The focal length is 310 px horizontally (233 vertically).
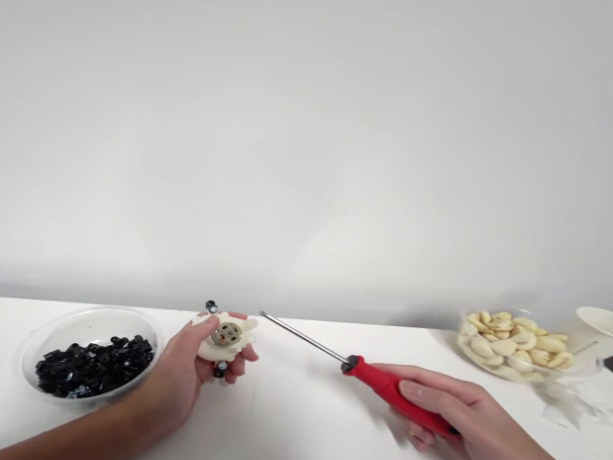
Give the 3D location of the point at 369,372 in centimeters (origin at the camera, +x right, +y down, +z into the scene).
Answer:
(5.4, 17.0, 29.0)

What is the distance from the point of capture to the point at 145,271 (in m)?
0.44

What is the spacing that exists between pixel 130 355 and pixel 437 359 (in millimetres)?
386

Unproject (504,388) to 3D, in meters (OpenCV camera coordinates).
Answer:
(0.229, 0.255, 0.430)

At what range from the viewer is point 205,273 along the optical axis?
0.46 metres

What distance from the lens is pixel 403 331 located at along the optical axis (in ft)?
1.60

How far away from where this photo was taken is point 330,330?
1.497 ft

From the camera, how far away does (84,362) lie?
26.8 centimetres

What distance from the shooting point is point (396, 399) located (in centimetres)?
28.4

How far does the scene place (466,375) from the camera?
0.44 meters

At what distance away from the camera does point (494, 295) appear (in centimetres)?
63.3

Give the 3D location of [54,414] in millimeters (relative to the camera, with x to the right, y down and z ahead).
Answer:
(-225, 225, 223)

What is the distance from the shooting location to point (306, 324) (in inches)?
17.95

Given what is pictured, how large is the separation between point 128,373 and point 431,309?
0.50 meters

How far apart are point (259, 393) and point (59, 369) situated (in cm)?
21.3
